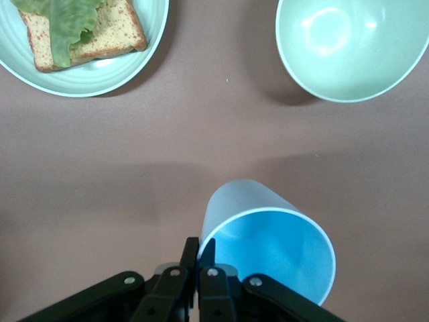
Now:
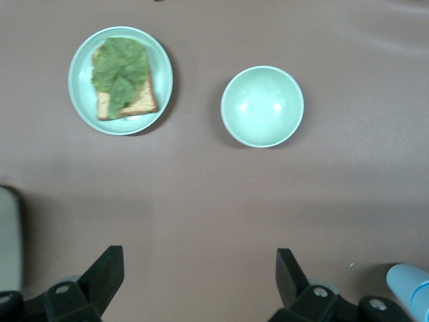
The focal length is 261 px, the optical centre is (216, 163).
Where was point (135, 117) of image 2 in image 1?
[106, 62]
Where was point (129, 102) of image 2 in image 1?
[90, 32]
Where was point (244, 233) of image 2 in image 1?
hidden
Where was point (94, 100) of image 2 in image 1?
[23, 34]
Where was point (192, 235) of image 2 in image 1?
hidden
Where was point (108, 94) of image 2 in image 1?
[45, 18]
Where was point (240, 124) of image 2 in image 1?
[300, 61]
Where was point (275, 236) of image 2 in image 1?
[347, 236]
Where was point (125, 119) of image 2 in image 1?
[90, 67]
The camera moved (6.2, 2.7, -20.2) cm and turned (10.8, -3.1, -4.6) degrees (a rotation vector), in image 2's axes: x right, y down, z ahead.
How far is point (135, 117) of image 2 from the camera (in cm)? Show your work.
In image 1: (106, 62)
Lens distortion: small
Without the rotation = (106, 62) rotated by (-10.8, 3.1, 4.6) degrees = (134, 109)
Disparity in y = 109 - 117 = -8 px, too small to triangulate
Depth by eye ≈ 50.2 cm
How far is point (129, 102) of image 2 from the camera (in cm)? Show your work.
In image 1: (90, 32)
Lens distortion: small
Without the rotation = (90, 32) rotated by (-10.8, 3.1, 4.6) degrees = (123, 83)
Disparity in y = 83 - 102 = -19 px
Pixels from centre = 83 - 163 = -80 px
Depth = (focal length · move down - pixels from centre · move ahead) / disparity = (261 · 2.7 - (-80) · (-20.2)) / (-19) = (704.7 - 1616) / (-19) = -911.3 / (-19) = 48.0 cm
